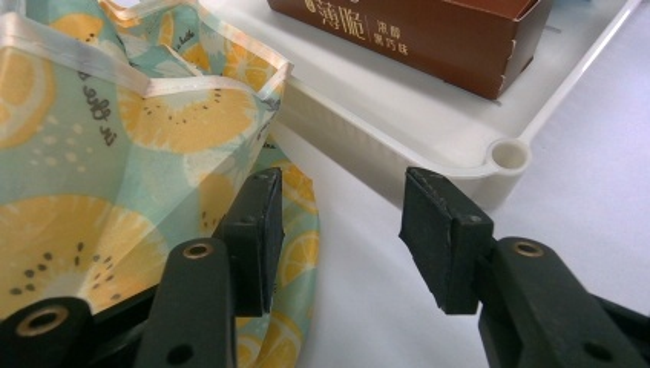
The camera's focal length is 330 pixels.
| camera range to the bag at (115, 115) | 8.5 centimetres |
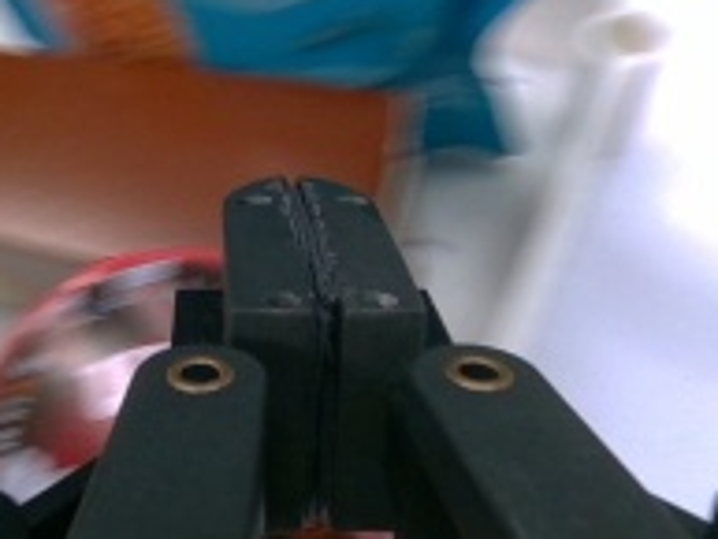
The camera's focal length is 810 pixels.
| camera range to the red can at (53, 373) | 12.1 centimetres |
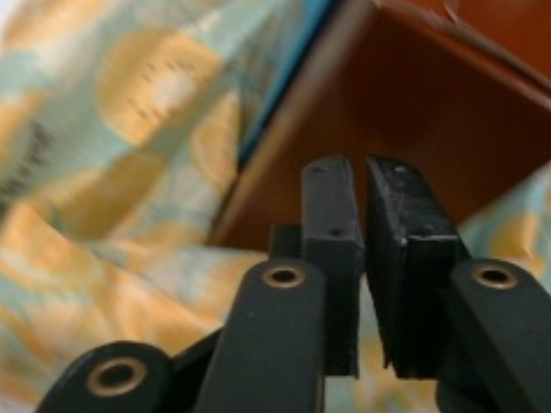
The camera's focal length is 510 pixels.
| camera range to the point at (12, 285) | 14.3 centimetres |
